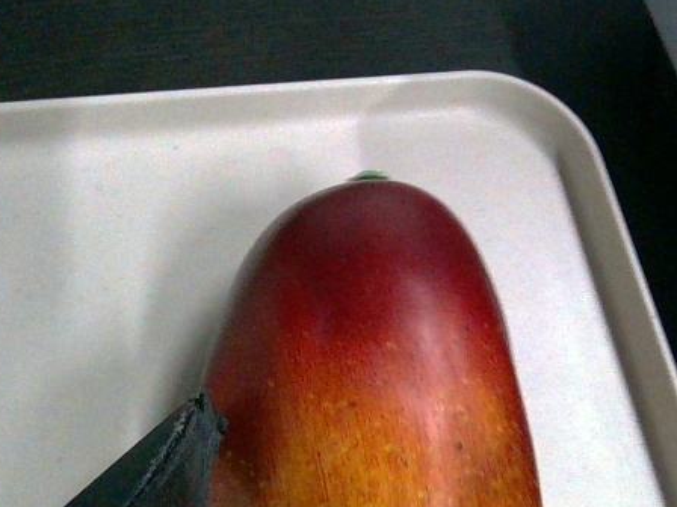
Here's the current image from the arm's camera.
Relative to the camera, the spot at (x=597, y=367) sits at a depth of 0.151 m.
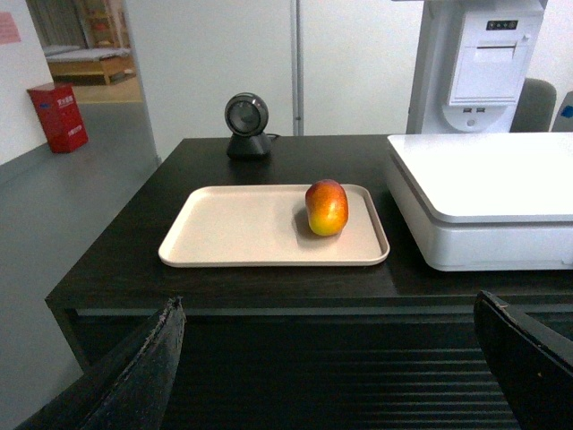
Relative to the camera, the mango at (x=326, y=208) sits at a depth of 0.483 m.
